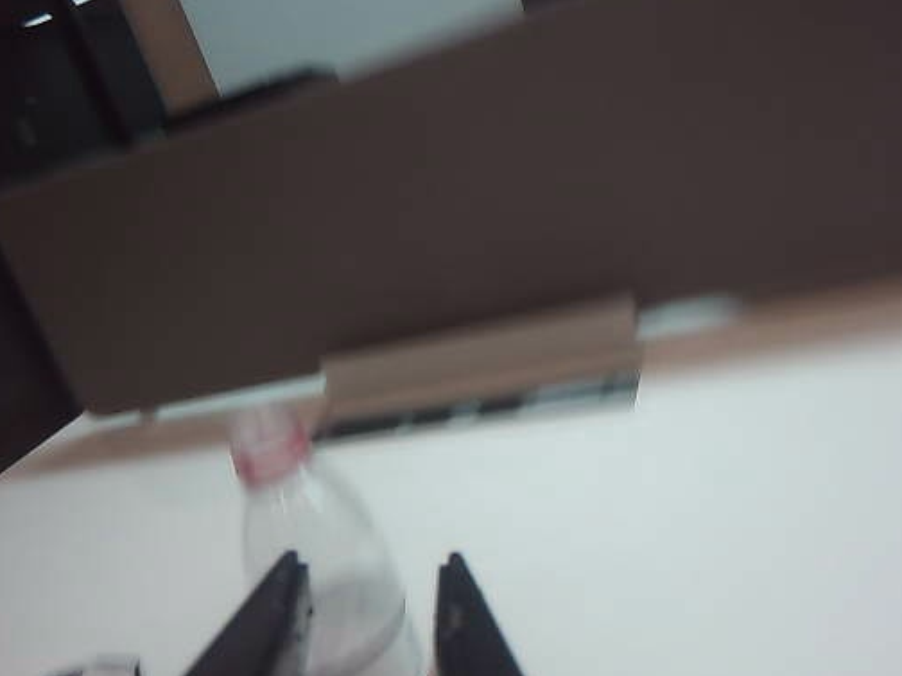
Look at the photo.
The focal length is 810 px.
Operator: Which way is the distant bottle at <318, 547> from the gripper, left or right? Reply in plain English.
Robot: With respect to the fingers, the distant bottle at <318, 547> is located on the left.
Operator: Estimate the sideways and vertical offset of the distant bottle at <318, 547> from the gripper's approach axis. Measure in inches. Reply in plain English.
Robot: To center the distant bottle at <318, 547> on the tool axis, the gripper moves 2.0 inches to the left and 7.9 inches down.
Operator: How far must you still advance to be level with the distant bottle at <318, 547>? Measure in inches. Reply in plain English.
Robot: Measured along the approach axis, the fingertips are short of the distant bottle at <318, 547> by 6.7 inches.
